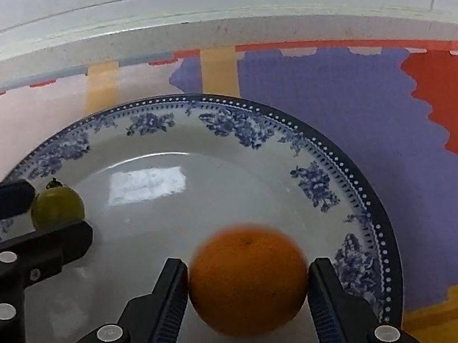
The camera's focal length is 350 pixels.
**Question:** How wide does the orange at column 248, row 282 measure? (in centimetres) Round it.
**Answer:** about 4 cm

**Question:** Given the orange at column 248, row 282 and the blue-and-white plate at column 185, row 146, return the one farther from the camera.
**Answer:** the blue-and-white plate

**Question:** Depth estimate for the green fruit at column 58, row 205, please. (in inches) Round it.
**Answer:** about 6 in

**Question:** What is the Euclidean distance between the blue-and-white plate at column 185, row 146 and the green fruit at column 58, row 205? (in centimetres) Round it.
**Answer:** about 8 cm

